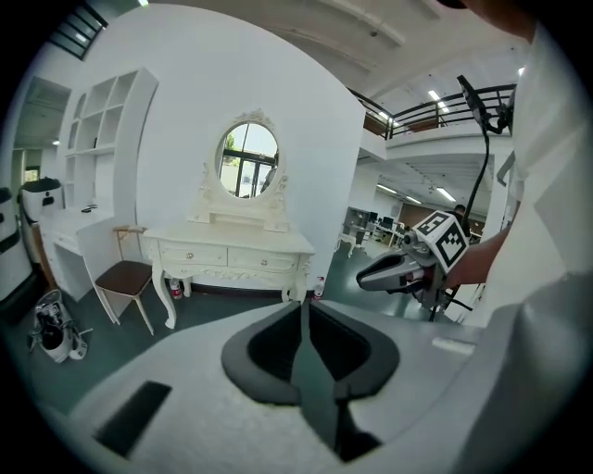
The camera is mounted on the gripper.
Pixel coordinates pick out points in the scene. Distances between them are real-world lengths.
dist point (332, 139) to point (247, 248): 109.6 centimetres
dist point (309, 127) to point (223, 197): 87.5 centimetres
point (330, 293) camera distance: 170.7 centimetres
point (309, 127) range from camera: 95.3 centimetres
depth to point (332, 139): 103.7 centimetres
depth of point (371, 114): 252.7 centimetres
point (360, 133) distance from point (330, 293): 182.2 centimetres
